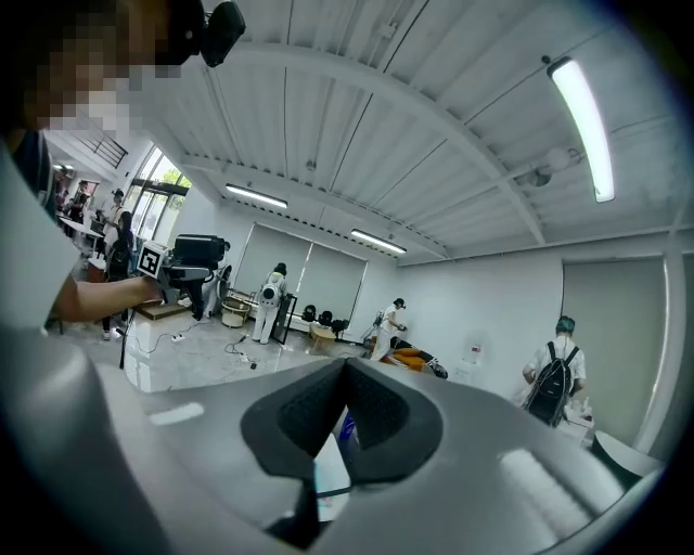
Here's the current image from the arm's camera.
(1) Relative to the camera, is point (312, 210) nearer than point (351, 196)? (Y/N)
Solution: N
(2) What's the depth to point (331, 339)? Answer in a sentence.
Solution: The distance from the camera to point (331, 339) is 11.2 ft.
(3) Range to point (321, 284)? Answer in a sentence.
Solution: From the viewpoint of this photo, point (321, 284) is 15.7 ft away.
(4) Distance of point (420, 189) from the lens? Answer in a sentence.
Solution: The image puts point (420, 189) at a depth of 6.3 ft.
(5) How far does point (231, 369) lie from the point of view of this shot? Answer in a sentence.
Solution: The distance between the lens and point (231, 369) is 5.8 ft.
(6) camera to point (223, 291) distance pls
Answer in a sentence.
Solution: The depth of point (223, 291) is 11.0 ft.
